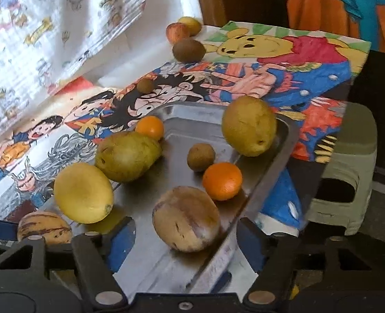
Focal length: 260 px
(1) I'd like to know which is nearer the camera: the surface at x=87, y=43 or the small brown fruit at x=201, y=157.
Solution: the small brown fruit at x=201, y=157
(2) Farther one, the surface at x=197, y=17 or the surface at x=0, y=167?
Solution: Looks like the surface at x=197, y=17.
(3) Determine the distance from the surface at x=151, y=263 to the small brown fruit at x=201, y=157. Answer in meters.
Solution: They're about 0.106 m apart.
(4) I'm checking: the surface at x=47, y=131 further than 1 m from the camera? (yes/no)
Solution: No.
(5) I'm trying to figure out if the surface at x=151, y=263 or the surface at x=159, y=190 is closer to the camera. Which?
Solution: The surface at x=151, y=263, I think.
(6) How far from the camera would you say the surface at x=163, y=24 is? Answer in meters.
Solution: It's roughly 0.653 m from the lens.
